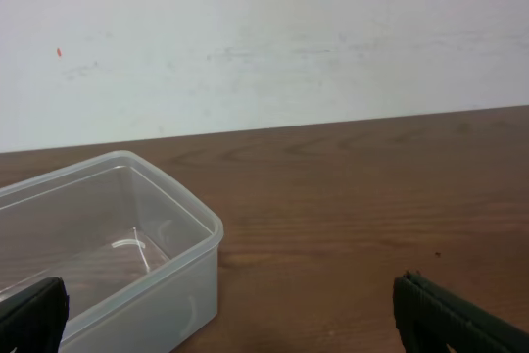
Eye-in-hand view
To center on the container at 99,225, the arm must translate left.
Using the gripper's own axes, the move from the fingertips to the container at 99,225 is 15.7 cm to the left, 13.2 cm down and 22.3 cm forward.
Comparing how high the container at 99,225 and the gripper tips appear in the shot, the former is higher.
